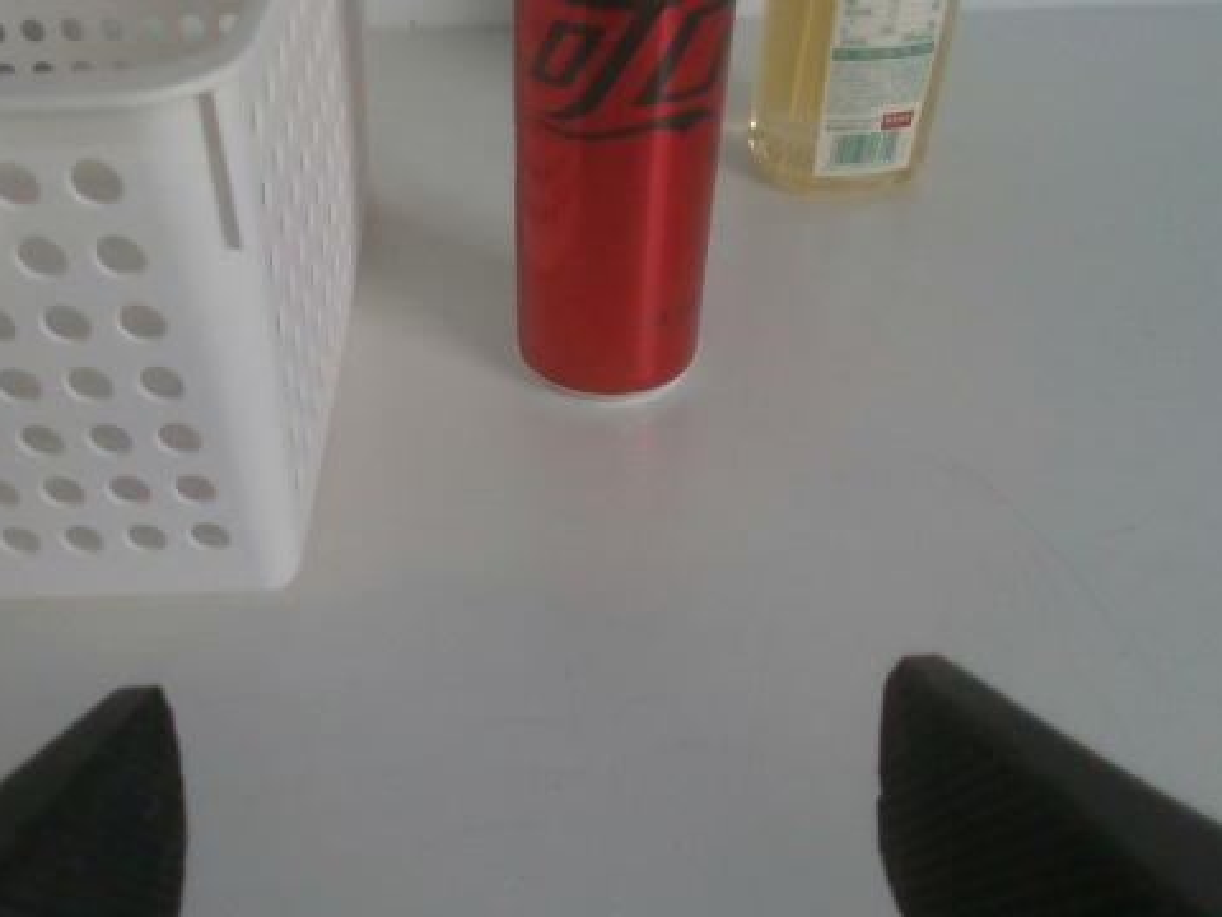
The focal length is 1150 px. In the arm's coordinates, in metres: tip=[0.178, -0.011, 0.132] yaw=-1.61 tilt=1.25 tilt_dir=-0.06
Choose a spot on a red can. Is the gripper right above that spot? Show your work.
Red can: at (619, 59)
Where the gripper would land: below the image
Offset right in the image ≈ 0.026 m
Offset up in the image ≈ 0.200 m
Image right, in the arm's axes = (cos(yaw), sin(yaw)) = (cos(-1.61), sin(-1.61)) = (-0.039, -0.999)
Image up, in the arm's axes = (-sin(yaw), cos(yaw)) = (0.999, -0.039)
Move = offset right * image right + offset up * image up = 0.026 * (-0.039, -0.999) + 0.200 * (0.999, -0.039) = (0.199, -0.034) m
Goal = tip + move = (0.178, -0.011) + (0.199, -0.034) = (0.377, -0.045) m
Length of the move = sqrt(0.199^2 + (-0.034)^2) = 0.202 m
Lined up (within 0.02 m)? 0.202 >= 0.02, so no
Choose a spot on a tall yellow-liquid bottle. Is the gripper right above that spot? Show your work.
Tall yellow-liquid bottle: at (851, 59)
Where the gripper would land: below the image
Offset right in the image ≈ 0.124 m
Offset up in the image ≈ 0.330 m
Image right, in the arm's axes = (cos(yaw), sin(yaw)) = (cos(-1.61), sin(-1.61)) = (-0.039, -0.999)
Image up, in the arm's axes = (-sin(yaw), cos(yaw)) = (0.999, -0.039)
Move = offset right * image right + offset up * image up = 0.124 * (-0.039, -0.999) + 0.330 * (0.999, -0.039) = (0.325, -0.137) m
Goal = tip + move = (0.178, -0.011) + (0.325, -0.137) = (0.503, -0.148) m
Length of the move = sqrt(0.325^2 + (-0.137)^2) = 0.353 m
Lined up (within 0.02 m)? 0.353 >= 0.02, so no
